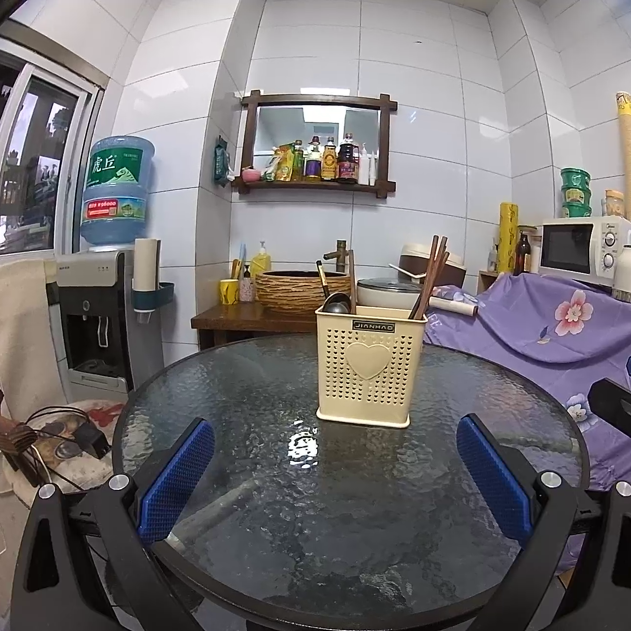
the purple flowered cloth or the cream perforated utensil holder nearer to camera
The cream perforated utensil holder is nearer.
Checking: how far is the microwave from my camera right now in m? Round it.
The depth is 0.81 m.
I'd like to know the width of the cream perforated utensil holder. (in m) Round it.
Close to 0.13 m.
